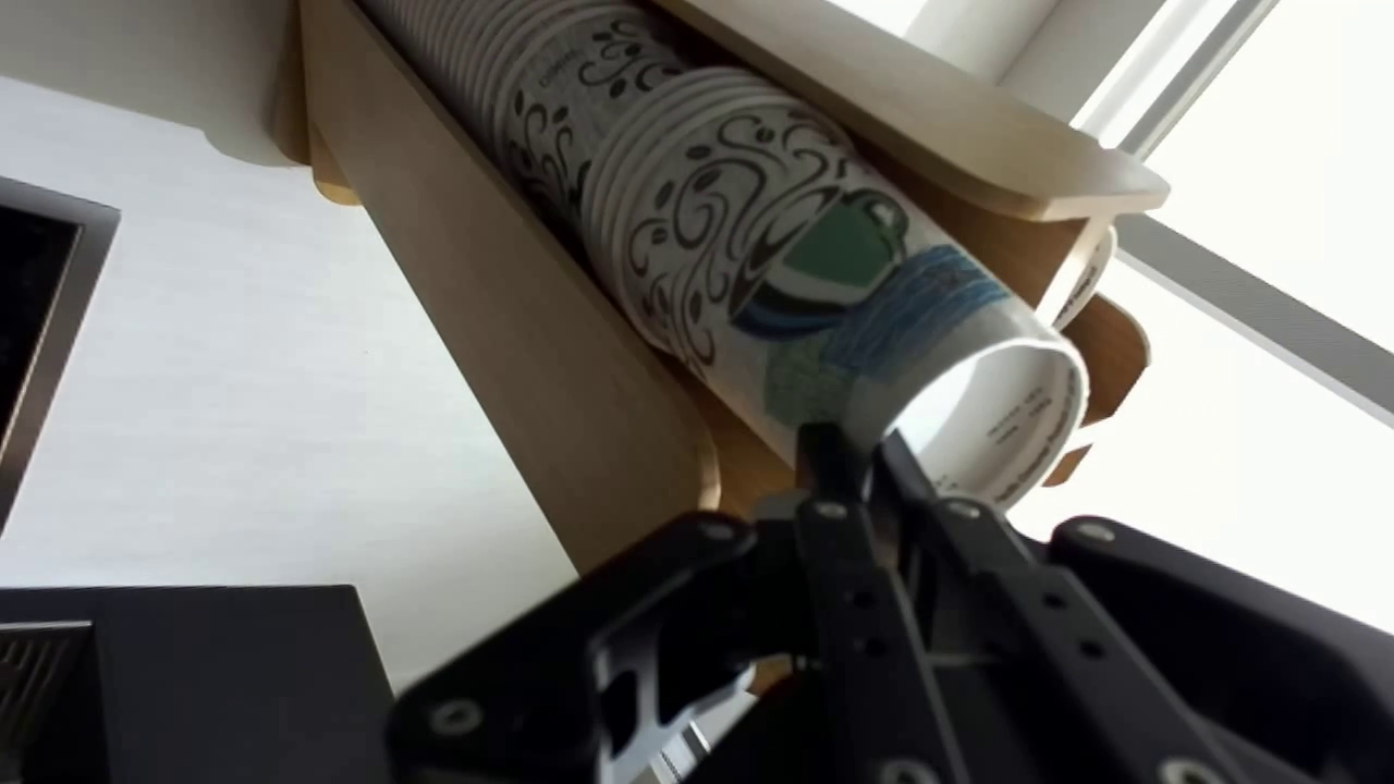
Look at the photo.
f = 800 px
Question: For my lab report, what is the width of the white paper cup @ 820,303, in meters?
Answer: I'd put it at 0.064 meters.

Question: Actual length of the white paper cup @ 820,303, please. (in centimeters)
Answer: 12.8 centimeters, roughly.

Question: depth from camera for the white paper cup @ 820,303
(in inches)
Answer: It's 7.1 inches away.

